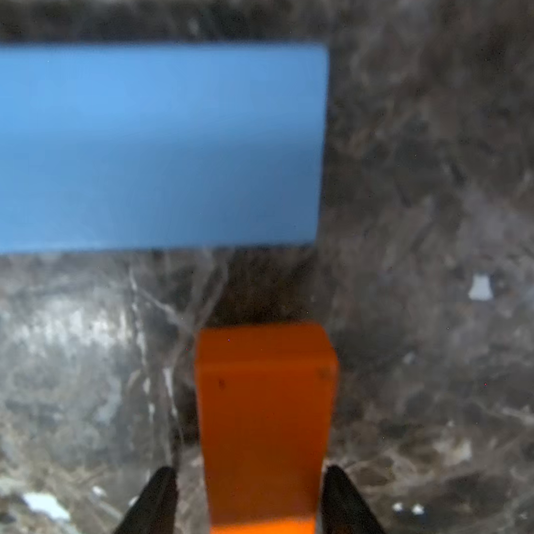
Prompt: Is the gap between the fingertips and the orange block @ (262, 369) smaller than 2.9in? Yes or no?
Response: Yes

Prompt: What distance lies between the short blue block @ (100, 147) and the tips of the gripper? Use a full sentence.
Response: The straight-line distance between the gripper tips and the short blue block @ (100, 147) is 3.4in.

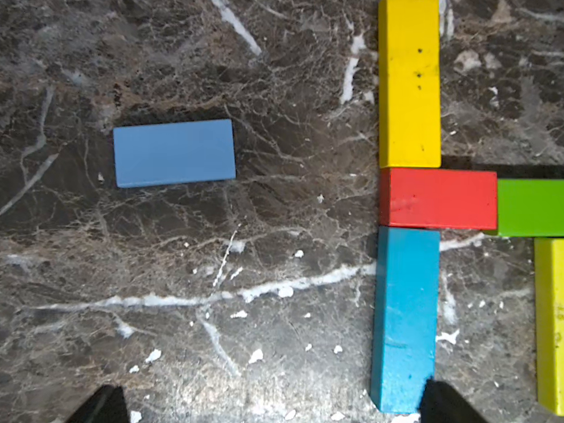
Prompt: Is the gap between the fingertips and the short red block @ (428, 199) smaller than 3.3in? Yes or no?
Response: No

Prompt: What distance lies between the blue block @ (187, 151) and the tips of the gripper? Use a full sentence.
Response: The straight-line distance between the gripper tips and the blue block @ (187, 151) is 5.1in.

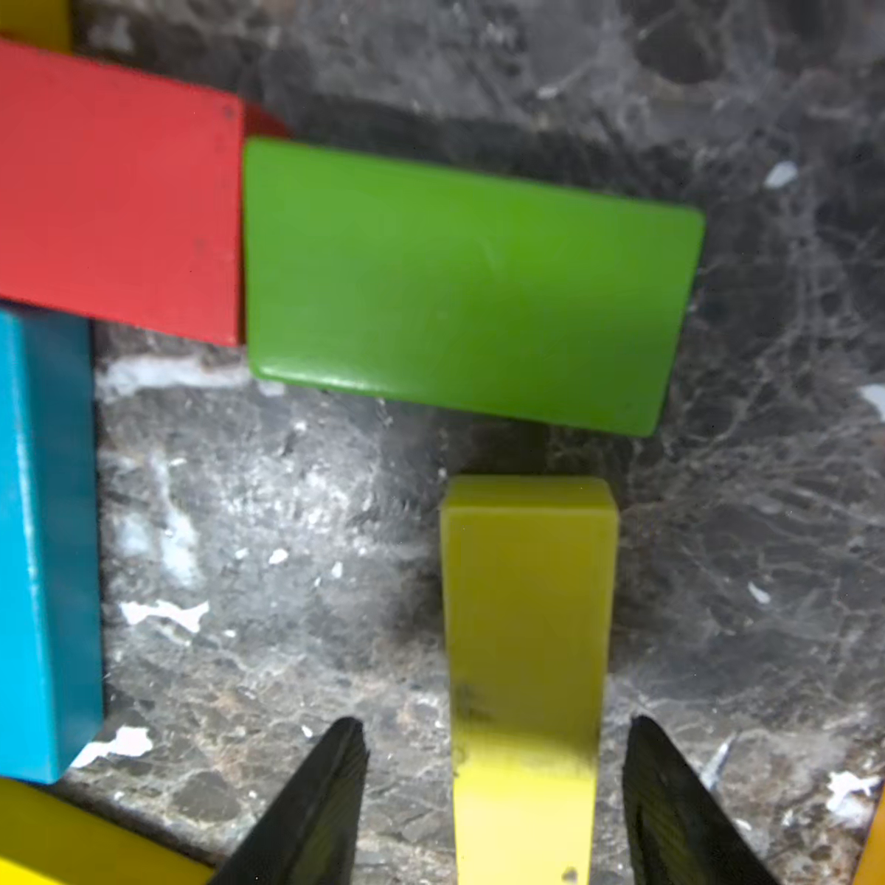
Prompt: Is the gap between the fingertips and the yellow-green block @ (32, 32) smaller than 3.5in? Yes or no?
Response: No

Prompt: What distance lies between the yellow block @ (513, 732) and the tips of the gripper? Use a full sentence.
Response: The straight-line distance between the gripper tips and the yellow block @ (513, 732) is 0.4in.

